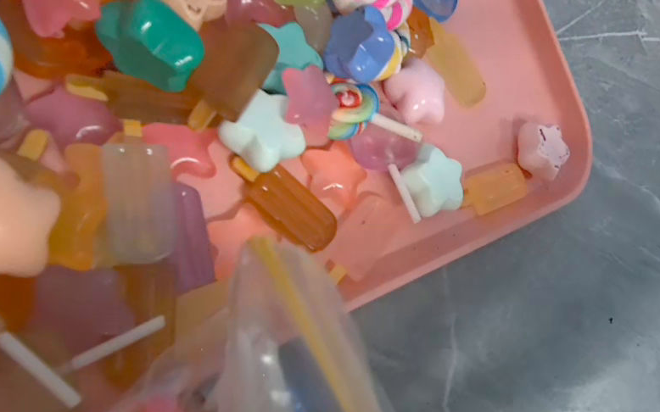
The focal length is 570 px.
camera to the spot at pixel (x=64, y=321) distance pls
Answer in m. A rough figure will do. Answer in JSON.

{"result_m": 0.14}

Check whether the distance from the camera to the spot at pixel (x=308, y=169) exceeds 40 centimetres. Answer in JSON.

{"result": false}

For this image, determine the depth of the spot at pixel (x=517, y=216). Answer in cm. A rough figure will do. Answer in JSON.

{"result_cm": 21}

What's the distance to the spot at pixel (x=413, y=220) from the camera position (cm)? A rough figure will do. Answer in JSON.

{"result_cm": 20}

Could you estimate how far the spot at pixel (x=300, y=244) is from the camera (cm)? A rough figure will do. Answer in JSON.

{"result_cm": 18}

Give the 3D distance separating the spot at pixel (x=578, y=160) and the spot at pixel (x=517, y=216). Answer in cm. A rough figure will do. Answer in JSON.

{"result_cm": 4}

